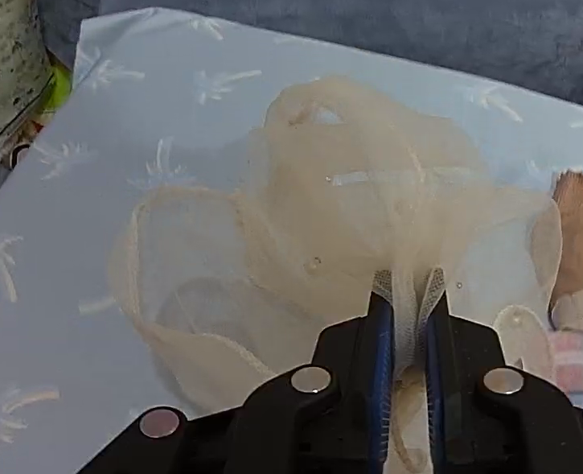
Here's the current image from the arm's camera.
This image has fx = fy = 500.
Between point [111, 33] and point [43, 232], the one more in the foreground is point [43, 232].
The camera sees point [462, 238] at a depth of 132mm.
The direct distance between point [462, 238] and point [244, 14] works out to 368mm.
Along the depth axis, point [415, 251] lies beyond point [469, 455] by 58mm.
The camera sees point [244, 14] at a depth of 424mm.
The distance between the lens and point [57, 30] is 659mm.
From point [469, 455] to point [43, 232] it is 279mm.
